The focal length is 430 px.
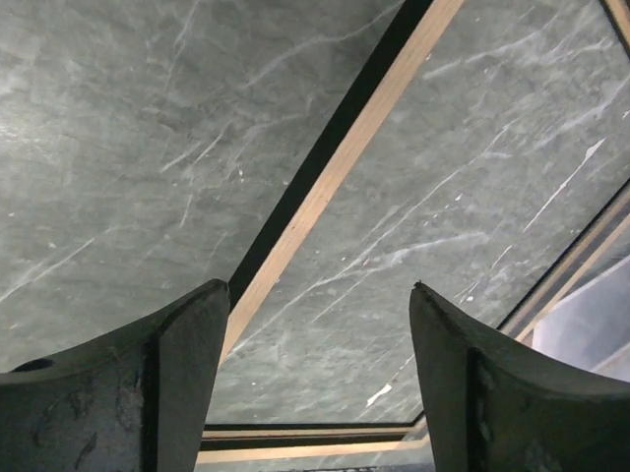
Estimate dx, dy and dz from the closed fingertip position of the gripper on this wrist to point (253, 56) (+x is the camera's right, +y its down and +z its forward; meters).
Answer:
(-0.029, -0.101, 0.047)

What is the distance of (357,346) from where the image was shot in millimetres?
361

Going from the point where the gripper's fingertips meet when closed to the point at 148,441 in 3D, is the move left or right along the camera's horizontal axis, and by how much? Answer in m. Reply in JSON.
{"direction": "left", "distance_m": 0.035}

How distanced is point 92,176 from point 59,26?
6.3 cm

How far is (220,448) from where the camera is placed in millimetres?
348

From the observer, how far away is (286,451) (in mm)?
380

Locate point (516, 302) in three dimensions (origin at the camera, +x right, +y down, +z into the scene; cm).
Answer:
(21.1, 7.0, 43.3)

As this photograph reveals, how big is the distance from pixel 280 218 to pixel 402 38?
11.2cm

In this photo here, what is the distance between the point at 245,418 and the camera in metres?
0.353

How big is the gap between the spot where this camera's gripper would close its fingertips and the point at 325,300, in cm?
16.3

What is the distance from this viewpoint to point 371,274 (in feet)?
1.032

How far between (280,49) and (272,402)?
0.276m

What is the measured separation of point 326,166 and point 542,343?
1.421 ft

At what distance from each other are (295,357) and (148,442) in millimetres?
254

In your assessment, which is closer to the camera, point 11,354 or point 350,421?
point 11,354

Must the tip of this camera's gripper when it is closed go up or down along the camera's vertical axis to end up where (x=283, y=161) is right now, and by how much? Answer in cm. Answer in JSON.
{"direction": "up", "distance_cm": 5.9}

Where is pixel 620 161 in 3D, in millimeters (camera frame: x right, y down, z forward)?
(275, -67, 366)

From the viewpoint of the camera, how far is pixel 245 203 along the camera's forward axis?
0.238m

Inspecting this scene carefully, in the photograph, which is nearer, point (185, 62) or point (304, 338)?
point (185, 62)

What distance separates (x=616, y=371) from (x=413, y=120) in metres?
0.756

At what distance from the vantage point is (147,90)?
18.7cm

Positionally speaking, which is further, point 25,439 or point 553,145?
point 553,145

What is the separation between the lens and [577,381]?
64 mm

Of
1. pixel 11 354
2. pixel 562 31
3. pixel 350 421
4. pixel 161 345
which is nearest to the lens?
pixel 161 345

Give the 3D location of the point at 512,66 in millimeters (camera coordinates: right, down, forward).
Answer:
(123, -105, 257)

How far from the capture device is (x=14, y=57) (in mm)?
163

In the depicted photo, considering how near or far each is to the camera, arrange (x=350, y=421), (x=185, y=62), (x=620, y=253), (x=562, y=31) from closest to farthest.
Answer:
(x=185, y=62)
(x=562, y=31)
(x=350, y=421)
(x=620, y=253)
